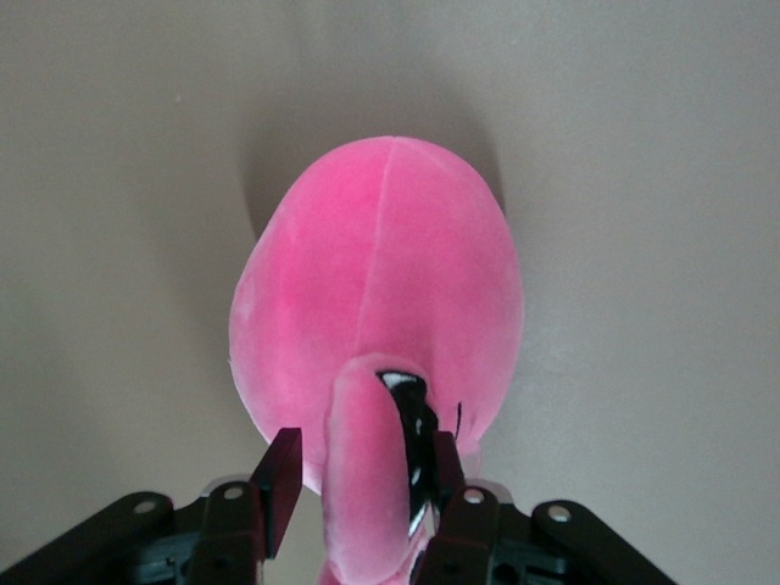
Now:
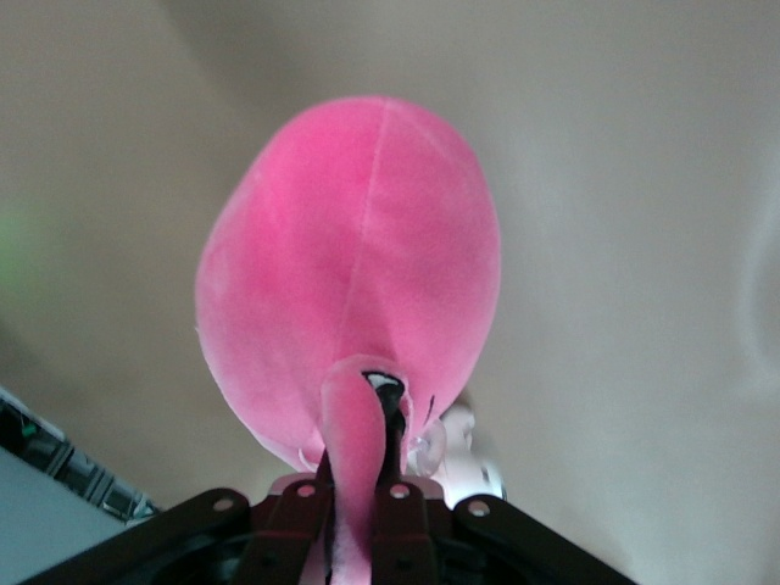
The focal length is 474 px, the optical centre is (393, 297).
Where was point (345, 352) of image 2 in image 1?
moved
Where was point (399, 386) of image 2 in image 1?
moved
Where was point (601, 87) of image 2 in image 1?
[702, 453]
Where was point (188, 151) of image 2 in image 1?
[164, 354]
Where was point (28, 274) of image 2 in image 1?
out of view
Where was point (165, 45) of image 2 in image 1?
[176, 245]
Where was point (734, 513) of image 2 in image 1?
out of view
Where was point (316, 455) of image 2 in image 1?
moved
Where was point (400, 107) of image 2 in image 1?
moved
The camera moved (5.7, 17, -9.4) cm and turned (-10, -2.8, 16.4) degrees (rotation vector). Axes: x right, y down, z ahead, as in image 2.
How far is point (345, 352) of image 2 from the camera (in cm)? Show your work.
Same point in image 1: it moved, so can't triangulate
Depth ≈ 16.3 cm
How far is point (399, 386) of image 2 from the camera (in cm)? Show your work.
Same point in image 1: it moved, so can't triangulate
Depth ≈ 15.8 cm
